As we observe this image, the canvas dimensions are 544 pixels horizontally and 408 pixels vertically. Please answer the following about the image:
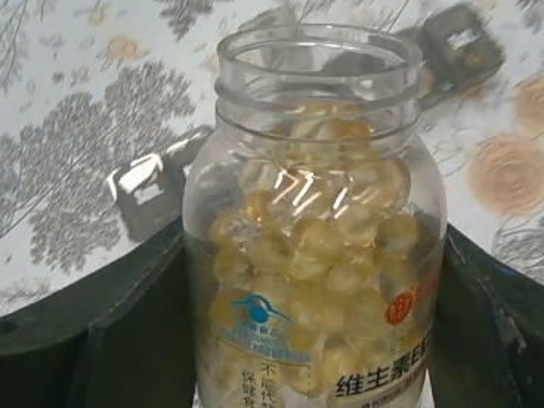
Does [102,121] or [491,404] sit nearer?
[491,404]

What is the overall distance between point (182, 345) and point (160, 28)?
246 mm

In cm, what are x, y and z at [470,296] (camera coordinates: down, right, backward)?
(1.5, 3.1, -9.1)

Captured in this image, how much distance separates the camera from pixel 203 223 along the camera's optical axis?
0.347ft

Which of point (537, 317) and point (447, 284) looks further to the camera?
point (447, 284)

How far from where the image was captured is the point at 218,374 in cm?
11.4

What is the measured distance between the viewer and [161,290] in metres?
0.103

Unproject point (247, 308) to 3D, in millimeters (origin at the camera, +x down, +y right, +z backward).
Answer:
(18, -4, -102)

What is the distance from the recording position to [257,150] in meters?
0.097

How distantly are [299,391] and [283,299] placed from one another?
0.060ft

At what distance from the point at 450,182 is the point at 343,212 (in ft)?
0.658

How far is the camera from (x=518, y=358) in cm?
6.9

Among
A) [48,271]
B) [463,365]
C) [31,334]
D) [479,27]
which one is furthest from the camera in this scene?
[48,271]

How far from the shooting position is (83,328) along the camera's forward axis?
7.8 cm

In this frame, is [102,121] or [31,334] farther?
[102,121]

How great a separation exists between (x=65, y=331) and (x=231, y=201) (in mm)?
35

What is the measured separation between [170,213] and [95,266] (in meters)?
0.046

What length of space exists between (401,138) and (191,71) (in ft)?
0.776

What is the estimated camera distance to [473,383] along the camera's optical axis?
0.090 metres

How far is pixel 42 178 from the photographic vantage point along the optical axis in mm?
314

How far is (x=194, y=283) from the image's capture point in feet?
0.373

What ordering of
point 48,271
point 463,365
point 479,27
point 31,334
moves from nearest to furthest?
point 31,334 → point 463,365 → point 479,27 → point 48,271

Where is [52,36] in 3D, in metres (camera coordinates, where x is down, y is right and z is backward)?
(-0.096, -0.125, -0.334)
